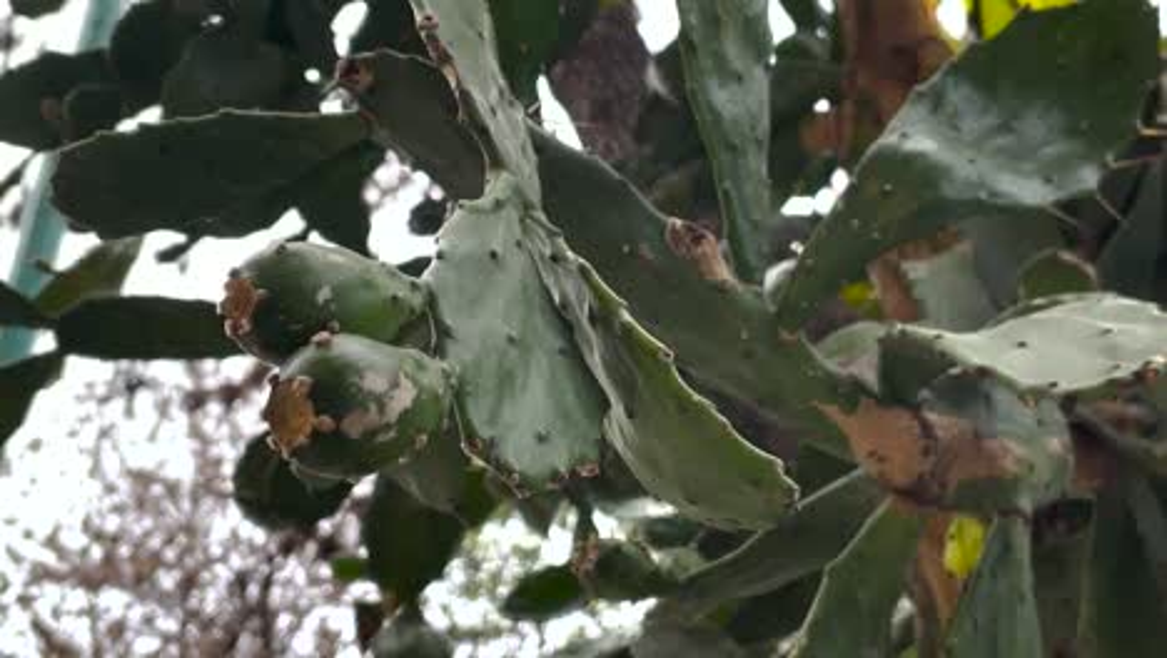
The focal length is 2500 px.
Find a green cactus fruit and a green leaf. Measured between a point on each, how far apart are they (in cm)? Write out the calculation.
Green cactus fruit: at (315, 297), depth: about 80.7 cm
Green leaf: at (686, 297), depth: about 104.9 cm
Offset in the image plane: about 13.0 cm
Depth offset = 104.9 - 80.7 = 24.2 cm
Straight-line distance = sqrt(offset in the image plane^2 + depth offset^2) = sqrt(13.0^2 + 24.2^2) = 27.5 cm
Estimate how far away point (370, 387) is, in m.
0.764
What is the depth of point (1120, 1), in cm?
107.4
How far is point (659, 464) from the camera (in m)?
0.913
